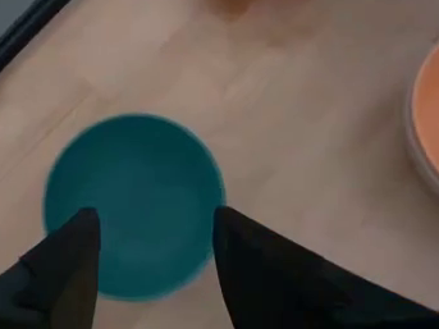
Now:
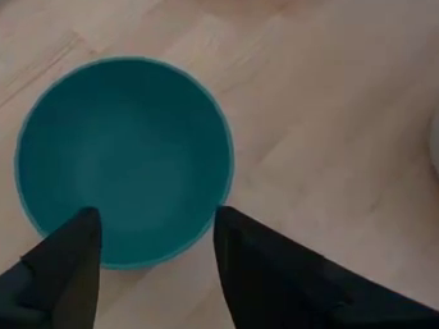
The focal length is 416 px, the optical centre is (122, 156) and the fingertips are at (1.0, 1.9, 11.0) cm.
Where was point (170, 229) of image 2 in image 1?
[176, 263]
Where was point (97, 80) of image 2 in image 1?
[107, 135]
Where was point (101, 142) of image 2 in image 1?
[116, 184]
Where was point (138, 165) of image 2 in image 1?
[149, 203]
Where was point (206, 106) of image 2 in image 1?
[200, 154]
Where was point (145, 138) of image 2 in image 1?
[153, 179]
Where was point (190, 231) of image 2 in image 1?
[195, 261]
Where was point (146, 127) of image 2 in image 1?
[153, 169]
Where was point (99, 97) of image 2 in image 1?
[110, 148]
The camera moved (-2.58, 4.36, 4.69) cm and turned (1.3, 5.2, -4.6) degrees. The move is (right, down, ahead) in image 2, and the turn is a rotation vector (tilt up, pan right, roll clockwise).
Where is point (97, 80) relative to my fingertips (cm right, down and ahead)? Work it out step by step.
Match in image 1: (107, 135)
Lens distortion: small
With the camera's turn undone = (107, 135) rotated by (-1.3, -5.2, 4.6) degrees = (70, 142)
Parallax in y = 142 − 80 = 62 px
Pixels from centre = 142 − 156 = -14 px
Depth = (focal length × move down − pixels from centre × move ahead) / parallax = (416 × 4.36 − (-14) × 4.69) / 62 = (1813.76 − (-65.66)) / 62 = 1879.42 / 62 = 30.3 cm
Right of the camera = (x − centre x) × depth / focal length = (97 − 122) × 30.3 / 416 = -1.8 cm
Down from the camera = (y − centre y) × depth / focal length = (80 − 156) × 30.3 / 416 = -5.5 cm
From the fingertips = (right, down, depth) − fingertips = (-1.8, -5.5, 30.3) − (1.0, 1.9, 11.0) = (-2.8, -7.4, 19.3) cm
Between the fingers? no
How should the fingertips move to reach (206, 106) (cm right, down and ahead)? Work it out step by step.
Match in image 1: (200, 154)
Lens distortion: small
With the camera's turn undone = (200, 154) rotated by (-1.3, -5.2, 4.6) degrees = (161, 168)
Parallax in y = 168 − 106 = 62 px
Pixels from centre = 168 − 156 = 12 px
Depth = (focal length × move down − pixels from centre × move ahead) / parallax = (416 × 4.36 − 12 × 4.69) / 62 = (1813.76 − 56.28) / 62 = 1757.48 / 62 = 28.3 cm
Right of the camera = (x − centre x) × depth / focal length = (206 − 122) × 28.3 / 416 = 5.7 cm
Down from the camera = (y − centre y) × depth / focal length = (106 − 156) × 28.3 / 416 = -3.4 cm
From the fingertips = (right, down, depth) − fingertips = (5.7, -3.4, 28.3) − (1.0, 1.9, 11.0) = (4.7, -5.3, 17.3) cm
Between the fingers? no
